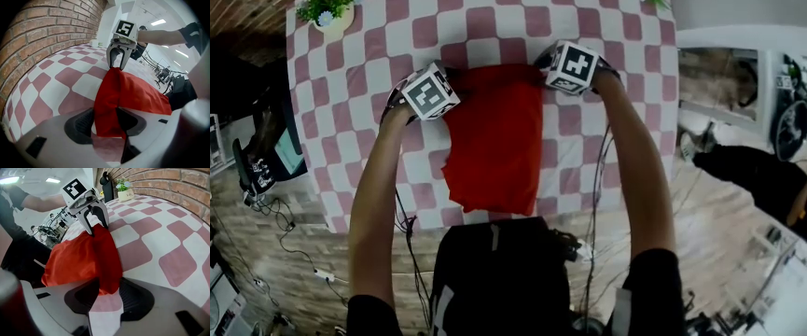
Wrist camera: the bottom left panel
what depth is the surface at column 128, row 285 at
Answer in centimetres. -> 6.8 centimetres
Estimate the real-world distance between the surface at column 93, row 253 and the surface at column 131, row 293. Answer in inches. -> 4.0 inches
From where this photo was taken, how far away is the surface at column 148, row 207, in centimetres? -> 17.5 centimetres
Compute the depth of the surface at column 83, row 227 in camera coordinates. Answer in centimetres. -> 33.6 centimetres
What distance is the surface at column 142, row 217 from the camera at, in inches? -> 6.2 inches
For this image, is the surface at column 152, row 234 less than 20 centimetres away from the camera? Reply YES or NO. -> YES
